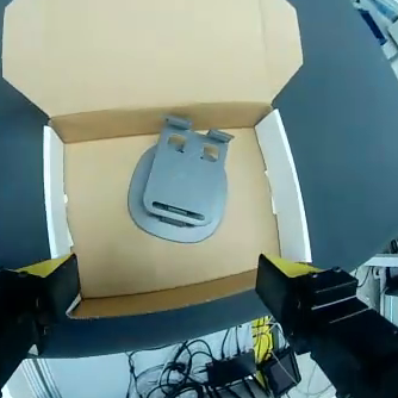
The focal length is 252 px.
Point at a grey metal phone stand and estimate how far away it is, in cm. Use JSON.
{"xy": [180, 190], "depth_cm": 20.6}
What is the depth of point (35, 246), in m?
0.191
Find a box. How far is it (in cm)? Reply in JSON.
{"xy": [97, 234], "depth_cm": 20.3}
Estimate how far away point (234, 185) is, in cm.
23.1
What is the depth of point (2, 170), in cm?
20.1
